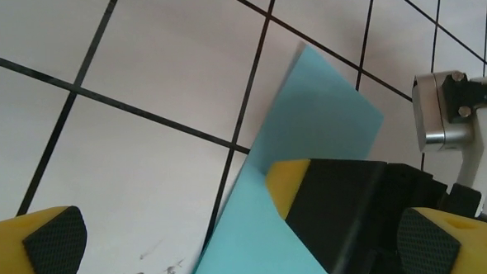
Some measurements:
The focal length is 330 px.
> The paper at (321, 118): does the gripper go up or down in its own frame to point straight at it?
The gripper should go down.
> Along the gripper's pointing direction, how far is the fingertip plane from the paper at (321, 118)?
Looks like 15.3 cm.
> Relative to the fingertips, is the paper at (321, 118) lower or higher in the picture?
The paper at (321, 118) is higher in the picture.
